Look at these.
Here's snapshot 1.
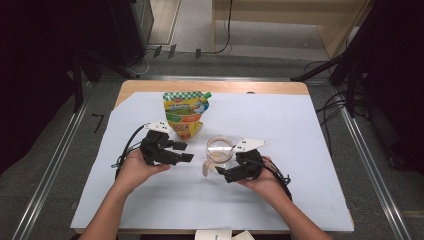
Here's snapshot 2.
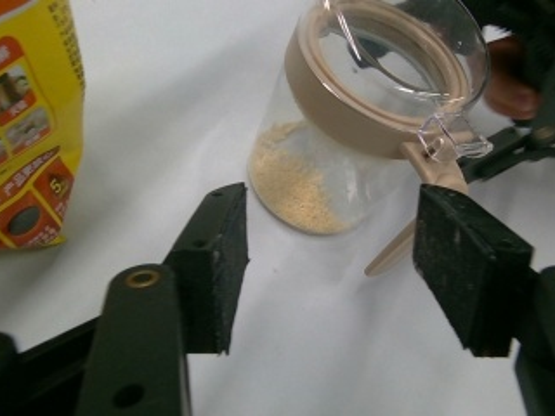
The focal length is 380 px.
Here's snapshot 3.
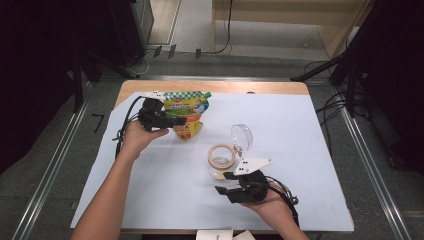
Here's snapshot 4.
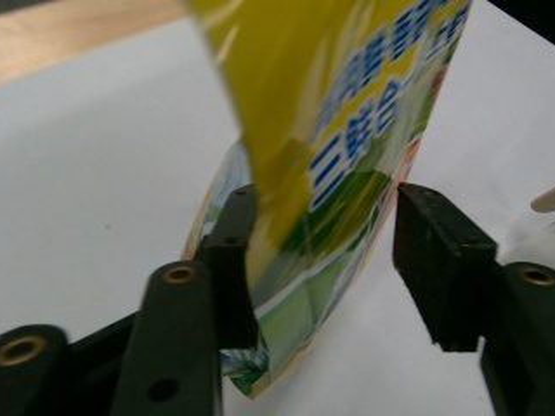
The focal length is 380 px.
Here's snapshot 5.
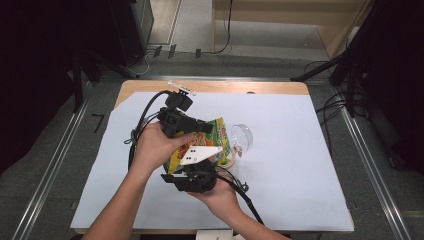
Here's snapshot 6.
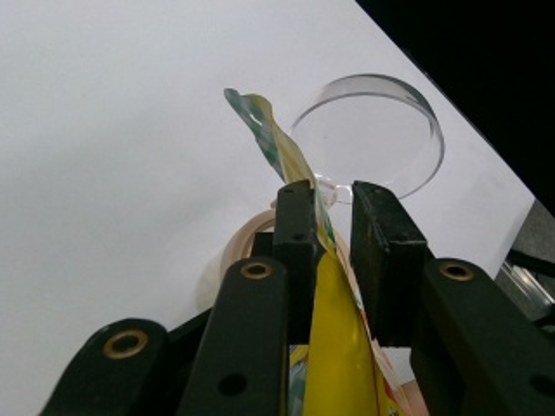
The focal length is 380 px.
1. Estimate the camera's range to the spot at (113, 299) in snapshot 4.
~18.1 centimeters.
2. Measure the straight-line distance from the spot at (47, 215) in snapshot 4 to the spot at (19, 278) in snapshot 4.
~3.4 centimeters.
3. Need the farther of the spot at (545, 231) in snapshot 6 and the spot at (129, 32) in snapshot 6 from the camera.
The spot at (545, 231) in snapshot 6.
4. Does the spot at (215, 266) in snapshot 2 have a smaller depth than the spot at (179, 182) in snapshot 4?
Yes.
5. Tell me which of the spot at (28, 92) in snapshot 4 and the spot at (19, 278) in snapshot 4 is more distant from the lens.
The spot at (28, 92) in snapshot 4.
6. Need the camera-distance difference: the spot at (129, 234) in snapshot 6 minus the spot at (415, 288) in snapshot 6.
~19.7 centimeters.
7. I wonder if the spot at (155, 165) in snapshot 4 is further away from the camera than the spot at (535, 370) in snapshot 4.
Yes.
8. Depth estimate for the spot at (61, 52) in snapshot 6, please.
~30.8 centimeters.
